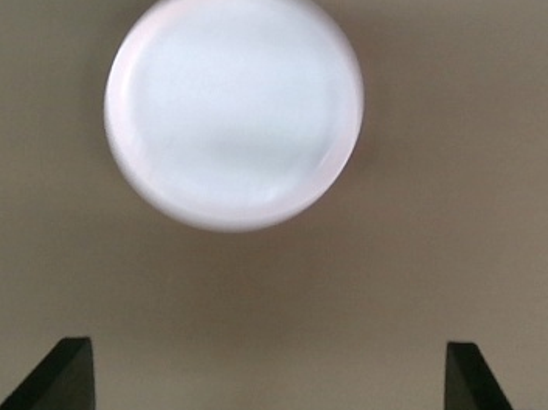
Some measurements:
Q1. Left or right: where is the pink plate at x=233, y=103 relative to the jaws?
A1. Left

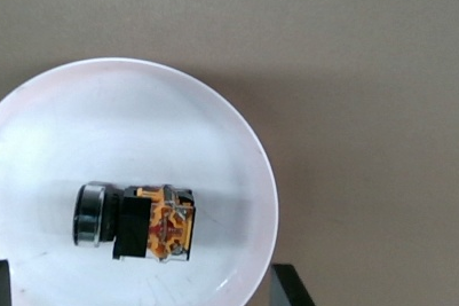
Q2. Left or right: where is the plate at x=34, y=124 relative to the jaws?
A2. Left

